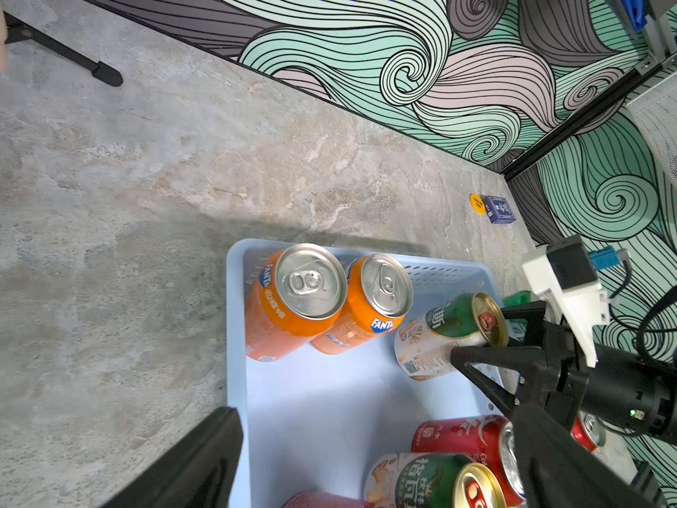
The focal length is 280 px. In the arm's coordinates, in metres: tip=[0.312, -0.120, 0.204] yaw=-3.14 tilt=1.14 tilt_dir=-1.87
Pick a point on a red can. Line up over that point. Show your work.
Red can: pixel (475, 436)
Spot straight below the gripper: (247, 443)
Gap right in the image ≈ 0.173 m
Gap up in the image ≈ 0.005 m
Image right, in the arm's axes = (cos(yaw), sin(yaw)) = (cos(-3.14), sin(-3.14)) = (-1.000, -0.002)
Image up, in the arm's axes = (-sin(yaw), cos(yaw)) = (0.002, -1.000)
Move = gap right × image right + gap up × image up = 0.173 × (-1.000, -0.002) + 0.005 × (0.002, -1.000) = (-0.173, -0.005) m
New position = tip + move = (0.312, -0.120) + (-0.173, -0.005) = (0.139, -0.125) m
Distance to move = √((-0.173)² + (-0.005)²) = 0.173 m
Lined up already (within 0.02 m)? 0.173 ≥ 0.02, so no
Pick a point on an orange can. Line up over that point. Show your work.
Orange can: pixel (298, 293)
Spot straight below the gripper: (247, 443)
Gap right in the image ≈ -0.009 m (measured parallel to the ground, though from here the point appears right of the landing spot)
Gap up in the image ≈ 0.077 m
Image right, in the arm's axes = (cos(yaw), sin(yaw)) = (cos(-3.14), sin(-3.14)) = (-1.000, -0.002)
Image up, in the arm's axes = (-sin(yaw), cos(yaw)) = (0.002, -1.000)
Move = gap right × image right + gap up × image up = -0.009 × (-1.000, -0.002) + 0.077 × (0.002, -1.000) = (0.009, -0.077) m
New position = tip + move = (0.312, -0.120) + (0.009, -0.077) = (0.321, -0.197) m
Distance to move = √(0.009² + (-0.077)²) = 0.078 m
Lined up already (within 0.02 m)? 0.078 ≥ 0.02, so no
